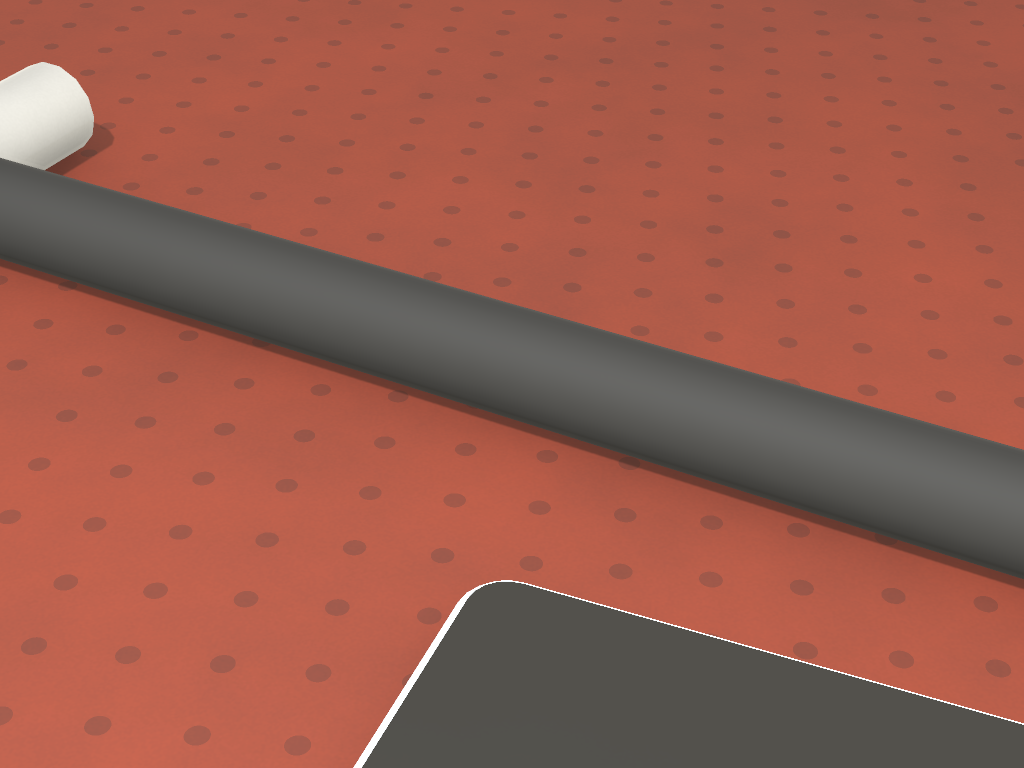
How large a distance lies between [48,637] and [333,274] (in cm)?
10.9

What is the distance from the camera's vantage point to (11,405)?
0.376 metres

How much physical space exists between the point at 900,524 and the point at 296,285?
14.6 centimetres

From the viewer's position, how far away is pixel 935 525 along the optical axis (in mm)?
327

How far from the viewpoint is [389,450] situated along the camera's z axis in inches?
14.38

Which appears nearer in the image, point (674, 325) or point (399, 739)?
point (399, 739)

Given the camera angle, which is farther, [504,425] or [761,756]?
[504,425]

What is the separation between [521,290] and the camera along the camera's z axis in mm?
423

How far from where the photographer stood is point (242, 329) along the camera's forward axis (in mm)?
391

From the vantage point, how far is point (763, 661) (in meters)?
0.302

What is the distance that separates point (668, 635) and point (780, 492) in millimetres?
50

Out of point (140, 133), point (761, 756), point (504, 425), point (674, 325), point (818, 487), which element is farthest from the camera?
point (140, 133)

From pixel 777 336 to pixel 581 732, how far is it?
0.152m

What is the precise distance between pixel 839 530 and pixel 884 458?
0.024m

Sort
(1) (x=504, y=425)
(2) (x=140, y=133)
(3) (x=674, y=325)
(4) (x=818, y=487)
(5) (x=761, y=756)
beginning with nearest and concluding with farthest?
(5) (x=761, y=756), (4) (x=818, y=487), (1) (x=504, y=425), (3) (x=674, y=325), (2) (x=140, y=133)

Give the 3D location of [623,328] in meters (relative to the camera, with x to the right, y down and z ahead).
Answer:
(0.028, -0.014, 0.409)

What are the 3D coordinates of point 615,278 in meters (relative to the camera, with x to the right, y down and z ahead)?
(0.027, -0.028, 0.429)

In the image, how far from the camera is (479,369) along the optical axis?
362 millimetres

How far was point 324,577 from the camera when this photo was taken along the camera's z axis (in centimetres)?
33.0

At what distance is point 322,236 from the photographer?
1.455 ft

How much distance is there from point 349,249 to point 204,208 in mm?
47

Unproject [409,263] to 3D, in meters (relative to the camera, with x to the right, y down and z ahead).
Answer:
(-0.027, -0.032, 0.433)
